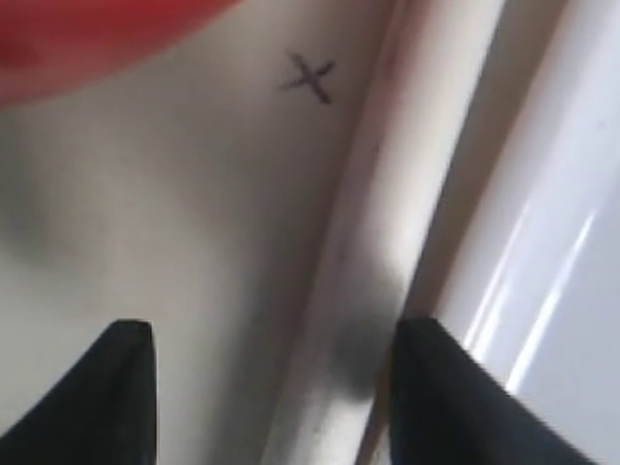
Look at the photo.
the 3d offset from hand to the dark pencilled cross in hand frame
0.6 centimetres right, 3.9 centimetres up and 2.7 centimetres forward

